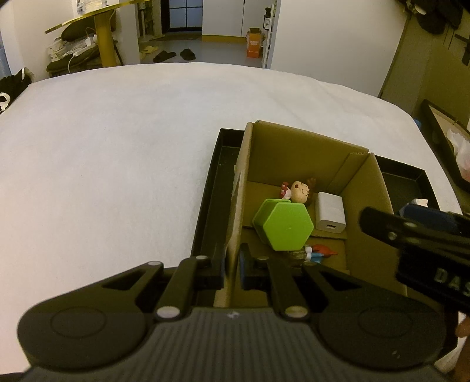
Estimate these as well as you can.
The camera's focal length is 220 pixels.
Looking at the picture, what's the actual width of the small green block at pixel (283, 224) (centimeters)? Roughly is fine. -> Looks like 5cm.
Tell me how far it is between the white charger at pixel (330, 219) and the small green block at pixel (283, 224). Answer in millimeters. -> I'd say 75mm.
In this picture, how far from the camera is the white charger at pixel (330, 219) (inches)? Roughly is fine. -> The camera is 9in from the white charger at pixel (330, 219).
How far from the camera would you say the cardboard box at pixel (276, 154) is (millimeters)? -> Close to 229mm.
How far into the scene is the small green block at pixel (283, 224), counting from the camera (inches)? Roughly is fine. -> 7in.
